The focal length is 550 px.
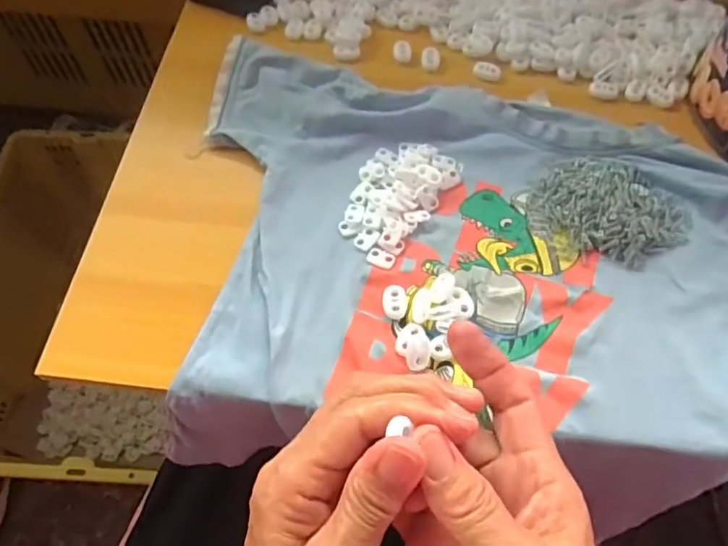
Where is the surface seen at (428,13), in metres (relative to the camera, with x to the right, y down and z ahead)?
(0.055, -0.222, 0.472)

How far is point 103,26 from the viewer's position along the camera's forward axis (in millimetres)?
952

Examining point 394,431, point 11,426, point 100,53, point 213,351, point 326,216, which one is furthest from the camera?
point 100,53

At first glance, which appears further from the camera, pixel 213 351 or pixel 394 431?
pixel 213 351

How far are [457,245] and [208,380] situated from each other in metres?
0.19

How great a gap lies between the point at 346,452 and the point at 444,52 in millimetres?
366

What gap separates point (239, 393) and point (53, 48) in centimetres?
93.6

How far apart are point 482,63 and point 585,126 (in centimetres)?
10.3

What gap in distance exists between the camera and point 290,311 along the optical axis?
14.02 inches

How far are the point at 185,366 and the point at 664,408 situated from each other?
288 millimetres

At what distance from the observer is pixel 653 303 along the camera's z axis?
362 mm

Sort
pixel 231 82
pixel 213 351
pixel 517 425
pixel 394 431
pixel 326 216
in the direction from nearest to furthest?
1. pixel 394 431
2. pixel 517 425
3. pixel 213 351
4. pixel 326 216
5. pixel 231 82

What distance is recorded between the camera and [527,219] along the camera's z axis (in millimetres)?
392

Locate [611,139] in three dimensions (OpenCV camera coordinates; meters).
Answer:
(0.184, -0.099, 0.410)

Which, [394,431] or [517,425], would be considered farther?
[517,425]

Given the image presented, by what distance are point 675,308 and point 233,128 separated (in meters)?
0.33

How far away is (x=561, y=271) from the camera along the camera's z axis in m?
0.37

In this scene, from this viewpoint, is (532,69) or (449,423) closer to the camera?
(449,423)

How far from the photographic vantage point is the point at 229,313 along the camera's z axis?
356 millimetres

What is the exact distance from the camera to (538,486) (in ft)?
0.73

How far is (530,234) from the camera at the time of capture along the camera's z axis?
0.39 metres

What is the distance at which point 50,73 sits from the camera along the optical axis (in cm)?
103.6

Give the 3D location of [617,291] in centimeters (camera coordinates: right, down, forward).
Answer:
(16.7, 1.2, 36.3)
